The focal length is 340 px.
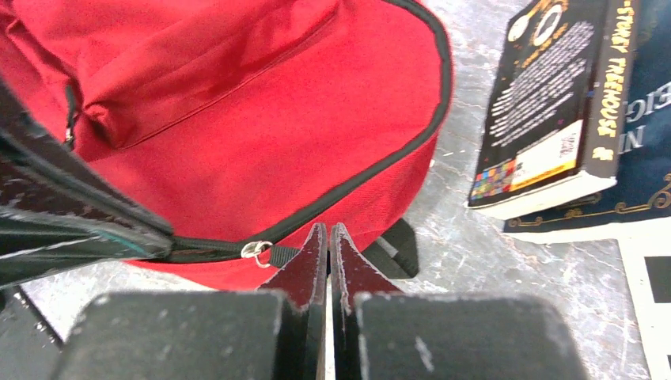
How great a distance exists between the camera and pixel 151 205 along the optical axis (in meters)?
0.244

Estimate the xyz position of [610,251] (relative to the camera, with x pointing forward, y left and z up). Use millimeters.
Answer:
(282, -230, -50)

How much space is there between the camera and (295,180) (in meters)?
0.250

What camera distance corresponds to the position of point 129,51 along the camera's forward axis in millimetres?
240

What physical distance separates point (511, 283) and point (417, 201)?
10.1 centimetres

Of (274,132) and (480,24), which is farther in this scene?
(480,24)

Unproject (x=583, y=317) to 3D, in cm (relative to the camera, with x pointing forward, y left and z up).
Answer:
(27.2, -20.0, -10.1)

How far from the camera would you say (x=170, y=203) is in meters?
0.251

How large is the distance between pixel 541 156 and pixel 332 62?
170 mm

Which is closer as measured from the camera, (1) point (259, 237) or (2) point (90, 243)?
(2) point (90, 243)

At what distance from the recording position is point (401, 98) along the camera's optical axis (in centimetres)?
25.8

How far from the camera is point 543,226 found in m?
0.250

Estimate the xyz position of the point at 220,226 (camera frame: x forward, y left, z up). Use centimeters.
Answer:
(24.3, 8.1, -2.5)

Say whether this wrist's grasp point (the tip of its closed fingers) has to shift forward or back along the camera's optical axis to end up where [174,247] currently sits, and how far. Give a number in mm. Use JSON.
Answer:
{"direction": "forward", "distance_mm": 21}

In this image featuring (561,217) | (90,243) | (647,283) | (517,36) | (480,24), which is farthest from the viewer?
(480,24)

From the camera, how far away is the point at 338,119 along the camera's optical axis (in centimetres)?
26.2

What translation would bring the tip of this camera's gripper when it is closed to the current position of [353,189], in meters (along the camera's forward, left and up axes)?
(0.066, -0.014, 0.018)

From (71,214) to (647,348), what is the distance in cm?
38.3

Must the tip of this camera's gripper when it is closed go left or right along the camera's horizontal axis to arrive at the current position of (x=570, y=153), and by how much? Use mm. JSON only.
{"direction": "right", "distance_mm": 130}

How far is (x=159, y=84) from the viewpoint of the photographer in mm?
261

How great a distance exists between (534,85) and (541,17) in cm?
7.0

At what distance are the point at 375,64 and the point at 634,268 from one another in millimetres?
268

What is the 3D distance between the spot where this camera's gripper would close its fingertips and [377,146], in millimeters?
111

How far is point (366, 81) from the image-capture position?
27.0 centimetres

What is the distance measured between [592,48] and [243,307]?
0.797 feet

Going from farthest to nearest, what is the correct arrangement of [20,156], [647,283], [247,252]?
[647,283]
[247,252]
[20,156]

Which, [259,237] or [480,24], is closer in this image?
[259,237]
